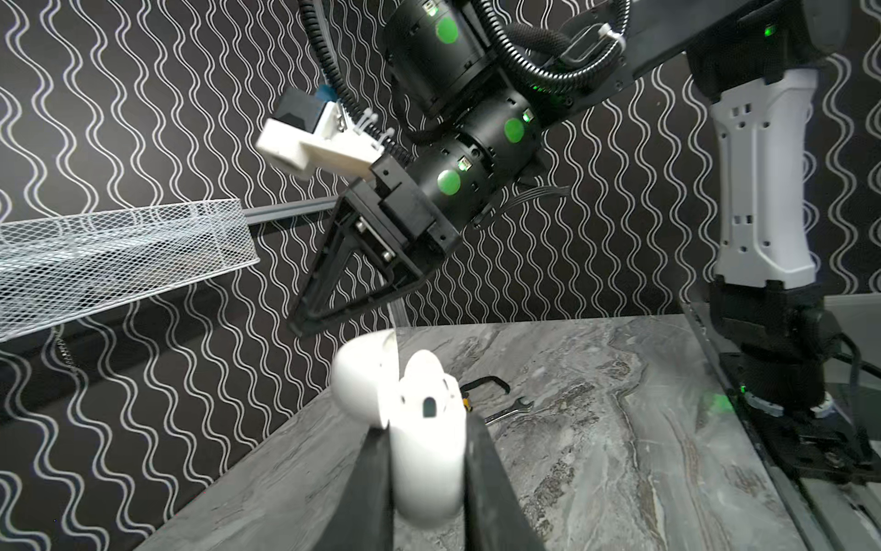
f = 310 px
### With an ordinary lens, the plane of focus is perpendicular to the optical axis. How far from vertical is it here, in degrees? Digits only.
12

